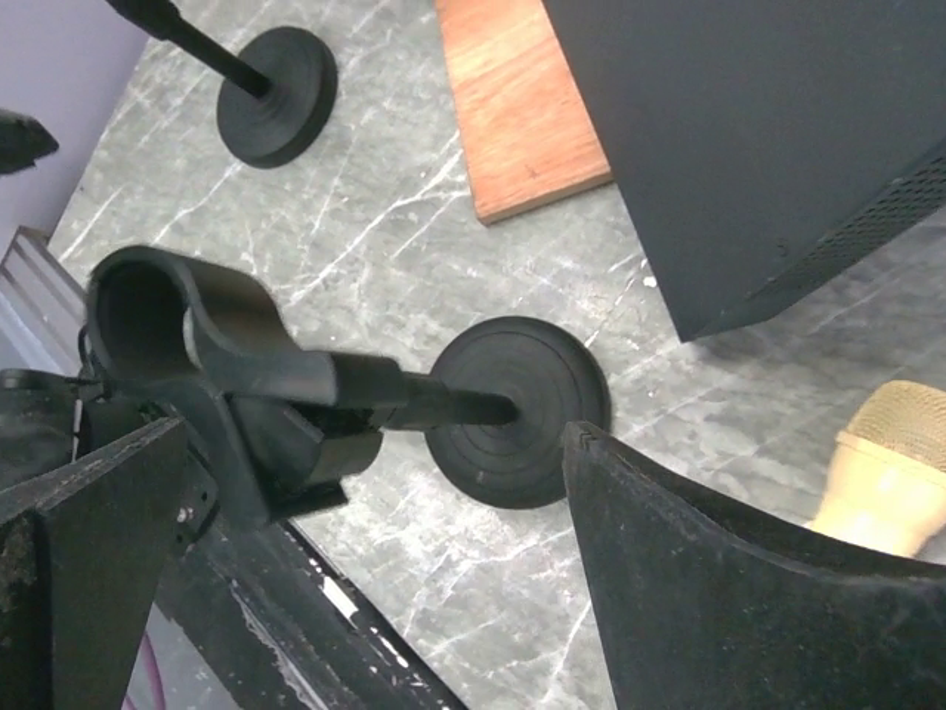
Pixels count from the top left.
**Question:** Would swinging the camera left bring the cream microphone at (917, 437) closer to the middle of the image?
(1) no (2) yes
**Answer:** 1

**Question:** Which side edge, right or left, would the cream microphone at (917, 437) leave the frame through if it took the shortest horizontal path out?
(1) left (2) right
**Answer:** 2

